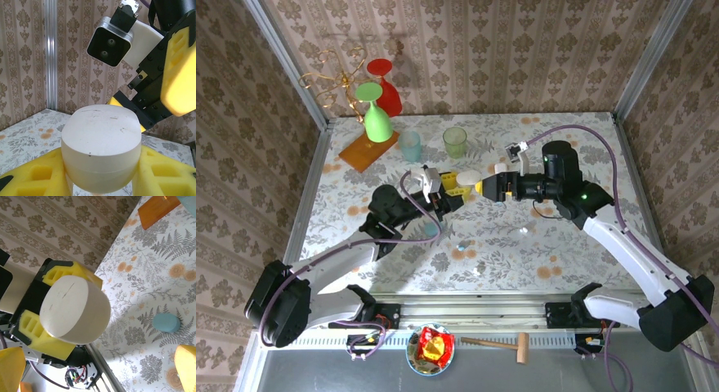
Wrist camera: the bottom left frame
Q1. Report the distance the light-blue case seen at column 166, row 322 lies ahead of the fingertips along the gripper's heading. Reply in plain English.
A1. Ignoring sideways offset, the light-blue case seen at column 166, row 322 is ahead of the fingertips along the gripper's pointing direction by 0.225 meters.

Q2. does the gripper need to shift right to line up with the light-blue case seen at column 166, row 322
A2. Yep

